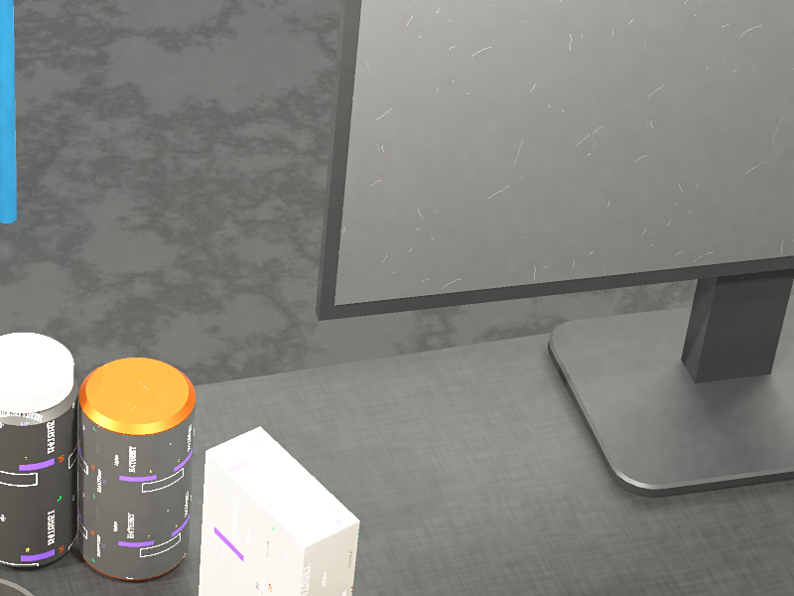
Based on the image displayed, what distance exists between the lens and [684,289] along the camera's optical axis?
3.157m

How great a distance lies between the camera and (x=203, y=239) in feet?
10.336

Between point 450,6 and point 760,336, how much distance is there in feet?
1.220

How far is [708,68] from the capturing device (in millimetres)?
1379

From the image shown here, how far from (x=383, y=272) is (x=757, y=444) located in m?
0.284

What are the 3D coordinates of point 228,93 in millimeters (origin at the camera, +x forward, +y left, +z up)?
(3431, 245, 297)

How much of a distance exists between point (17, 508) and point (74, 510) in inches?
1.76

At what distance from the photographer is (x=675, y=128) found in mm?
1401

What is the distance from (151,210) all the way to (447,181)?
72.88 inches

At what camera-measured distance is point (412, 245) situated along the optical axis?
140.1cm

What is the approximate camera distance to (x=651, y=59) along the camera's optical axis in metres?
1.363

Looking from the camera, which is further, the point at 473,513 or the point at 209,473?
the point at 473,513

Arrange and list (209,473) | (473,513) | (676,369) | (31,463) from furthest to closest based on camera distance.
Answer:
1. (676,369)
2. (473,513)
3. (31,463)
4. (209,473)

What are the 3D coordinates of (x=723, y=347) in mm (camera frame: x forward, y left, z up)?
(1542, -214, -32)

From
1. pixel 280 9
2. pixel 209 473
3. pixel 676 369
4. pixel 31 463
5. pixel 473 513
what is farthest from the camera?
pixel 280 9

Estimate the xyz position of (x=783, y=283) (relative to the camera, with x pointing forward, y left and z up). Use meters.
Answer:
(1.521, -0.250, 0.009)

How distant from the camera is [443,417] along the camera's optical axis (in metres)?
1.523

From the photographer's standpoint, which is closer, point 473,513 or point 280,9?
point 473,513

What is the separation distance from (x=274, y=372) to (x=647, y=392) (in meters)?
1.440

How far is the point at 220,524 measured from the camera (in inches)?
49.03

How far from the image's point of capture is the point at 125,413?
1.315 metres

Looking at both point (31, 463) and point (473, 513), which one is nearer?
point (31, 463)

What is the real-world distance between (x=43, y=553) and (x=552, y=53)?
41.4 centimetres
